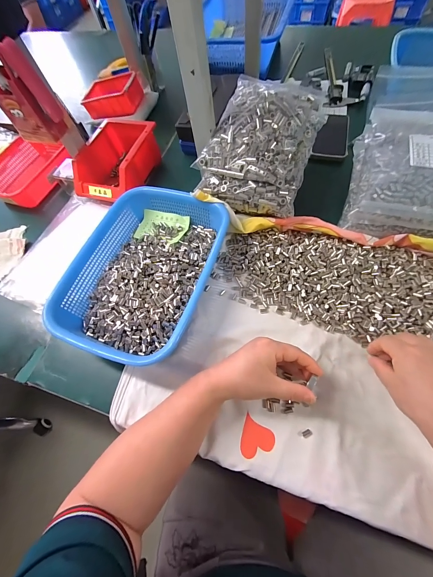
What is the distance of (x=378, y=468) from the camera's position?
289 millimetres

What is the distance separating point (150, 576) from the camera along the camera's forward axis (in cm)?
38.2

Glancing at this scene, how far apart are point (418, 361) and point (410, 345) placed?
24mm

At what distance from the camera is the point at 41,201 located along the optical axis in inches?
22.15

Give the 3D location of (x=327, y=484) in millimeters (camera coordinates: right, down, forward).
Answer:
(127, 225, 283)

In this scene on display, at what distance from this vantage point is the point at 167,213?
466 millimetres

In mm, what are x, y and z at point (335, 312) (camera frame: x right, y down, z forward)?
(178, 36, 369)

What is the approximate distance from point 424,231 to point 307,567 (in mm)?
560

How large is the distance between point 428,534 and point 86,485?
36.3cm

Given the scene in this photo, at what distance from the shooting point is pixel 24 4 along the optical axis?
145.8cm

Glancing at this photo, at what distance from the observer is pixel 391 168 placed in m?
0.357

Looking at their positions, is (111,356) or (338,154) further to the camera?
(338,154)

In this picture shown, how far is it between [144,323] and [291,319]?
0.222 meters

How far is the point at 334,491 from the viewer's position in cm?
28.0

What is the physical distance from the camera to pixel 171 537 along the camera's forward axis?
394 millimetres

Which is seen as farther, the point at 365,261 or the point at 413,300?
the point at 365,261

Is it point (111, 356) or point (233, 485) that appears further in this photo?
point (233, 485)

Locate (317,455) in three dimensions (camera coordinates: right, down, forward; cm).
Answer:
(12.2, 20.1, 29.7)

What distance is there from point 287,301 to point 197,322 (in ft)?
0.478

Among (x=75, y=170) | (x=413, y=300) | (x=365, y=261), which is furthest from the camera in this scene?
(x=75, y=170)

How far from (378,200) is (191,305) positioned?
0.306 m

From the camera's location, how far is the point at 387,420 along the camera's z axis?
0.308 metres

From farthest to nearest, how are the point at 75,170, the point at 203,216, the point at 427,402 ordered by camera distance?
1. the point at 75,170
2. the point at 203,216
3. the point at 427,402
